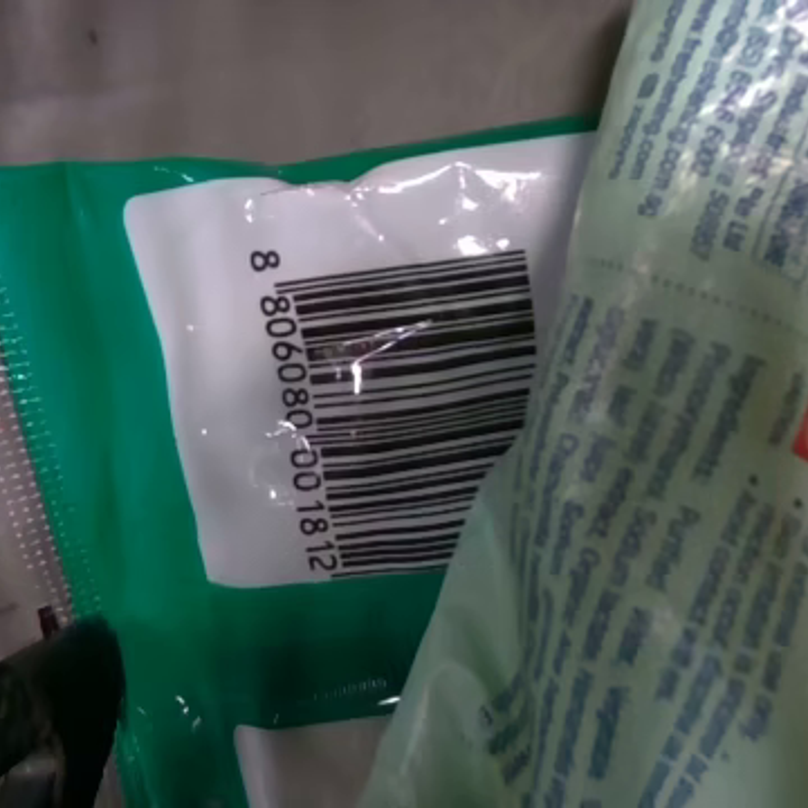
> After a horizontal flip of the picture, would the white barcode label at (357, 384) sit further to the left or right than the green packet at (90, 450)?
left
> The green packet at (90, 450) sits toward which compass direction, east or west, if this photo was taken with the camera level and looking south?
east
